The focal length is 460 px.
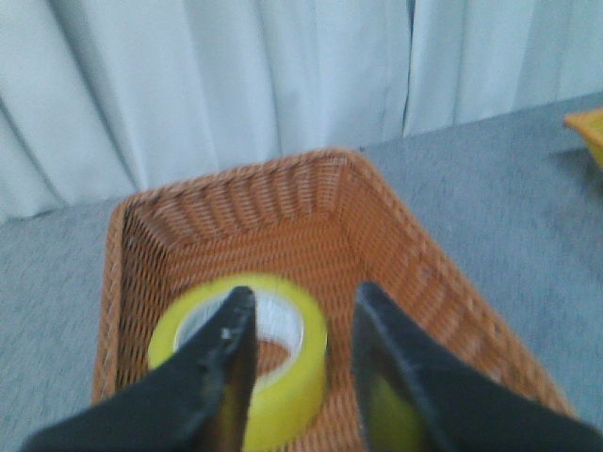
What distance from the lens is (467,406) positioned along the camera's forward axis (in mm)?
61

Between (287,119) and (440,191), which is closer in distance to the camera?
(440,191)

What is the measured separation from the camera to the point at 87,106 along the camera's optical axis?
0.460 m

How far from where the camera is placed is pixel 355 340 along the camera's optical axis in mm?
104

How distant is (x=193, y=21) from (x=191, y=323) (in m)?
0.290

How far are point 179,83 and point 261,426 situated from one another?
13.55 inches

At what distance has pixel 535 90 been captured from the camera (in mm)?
633

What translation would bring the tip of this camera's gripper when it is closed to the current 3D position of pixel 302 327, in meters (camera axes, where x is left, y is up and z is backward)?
(-0.001, -0.044, -0.181)

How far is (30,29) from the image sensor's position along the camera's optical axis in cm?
40.2

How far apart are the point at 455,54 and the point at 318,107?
0.578 ft

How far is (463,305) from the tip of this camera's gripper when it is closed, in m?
0.215

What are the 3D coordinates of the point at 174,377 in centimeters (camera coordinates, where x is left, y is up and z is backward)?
(1.9, -2.5, -6.8)

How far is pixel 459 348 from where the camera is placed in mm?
304

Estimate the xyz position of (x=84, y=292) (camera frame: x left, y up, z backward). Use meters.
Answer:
(0.199, -0.078, -0.427)

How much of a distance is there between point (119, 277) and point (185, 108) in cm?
21.6

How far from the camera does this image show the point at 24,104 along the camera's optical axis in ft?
1.443

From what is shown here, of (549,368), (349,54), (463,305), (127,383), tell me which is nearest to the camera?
(127,383)

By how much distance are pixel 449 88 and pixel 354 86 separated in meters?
0.141

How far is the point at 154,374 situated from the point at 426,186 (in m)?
0.480

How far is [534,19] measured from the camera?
561mm

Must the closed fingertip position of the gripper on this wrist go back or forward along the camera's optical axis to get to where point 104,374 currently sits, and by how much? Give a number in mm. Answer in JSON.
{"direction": "forward", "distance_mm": 163}

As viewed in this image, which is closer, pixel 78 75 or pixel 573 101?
pixel 78 75

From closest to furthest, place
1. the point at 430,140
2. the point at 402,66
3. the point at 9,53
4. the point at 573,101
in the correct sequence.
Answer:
1. the point at 9,53
2. the point at 402,66
3. the point at 430,140
4. the point at 573,101

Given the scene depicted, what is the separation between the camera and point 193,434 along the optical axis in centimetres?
5.1

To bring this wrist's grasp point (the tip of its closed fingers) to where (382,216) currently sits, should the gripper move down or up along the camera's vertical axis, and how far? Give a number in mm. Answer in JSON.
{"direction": "up", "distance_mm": 25}

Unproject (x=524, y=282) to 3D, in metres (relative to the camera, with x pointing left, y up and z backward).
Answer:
(-0.188, -0.064, -0.395)

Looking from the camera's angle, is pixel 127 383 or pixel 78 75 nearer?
pixel 127 383
